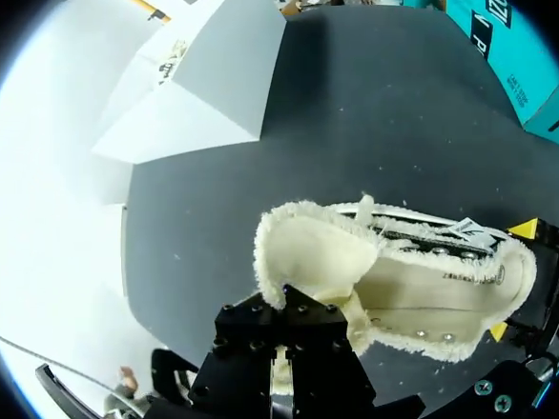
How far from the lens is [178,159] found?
1.051 ft

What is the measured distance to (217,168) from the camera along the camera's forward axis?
27.2 cm

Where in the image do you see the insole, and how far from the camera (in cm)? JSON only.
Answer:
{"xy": [426, 302], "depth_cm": 12.9}

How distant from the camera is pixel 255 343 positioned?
6.7 cm

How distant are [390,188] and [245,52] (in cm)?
22.2

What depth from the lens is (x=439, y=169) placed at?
0.493 ft

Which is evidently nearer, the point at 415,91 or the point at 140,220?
the point at 415,91

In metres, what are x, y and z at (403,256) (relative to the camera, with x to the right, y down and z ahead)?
(0.104, 0.039, 0.144)

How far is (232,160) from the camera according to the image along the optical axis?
10.29 inches

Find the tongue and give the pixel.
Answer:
(301,255)

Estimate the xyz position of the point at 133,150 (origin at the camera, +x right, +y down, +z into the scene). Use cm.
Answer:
(-28.3, -11.7, 30.4)

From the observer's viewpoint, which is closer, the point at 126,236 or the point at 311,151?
the point at 311,151

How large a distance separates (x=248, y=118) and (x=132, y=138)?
19.7cm

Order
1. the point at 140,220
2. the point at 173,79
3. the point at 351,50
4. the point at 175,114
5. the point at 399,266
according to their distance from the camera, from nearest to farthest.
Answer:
the point at 173,79 → the point at 399,266 → the point at 175,114 → the point at 351,50 → the point at 140,220

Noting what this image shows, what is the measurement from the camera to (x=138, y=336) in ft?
3.187

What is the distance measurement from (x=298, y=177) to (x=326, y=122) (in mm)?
73

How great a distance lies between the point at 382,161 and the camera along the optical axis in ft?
0.585

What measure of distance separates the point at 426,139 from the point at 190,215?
325mm

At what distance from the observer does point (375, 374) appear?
145mm
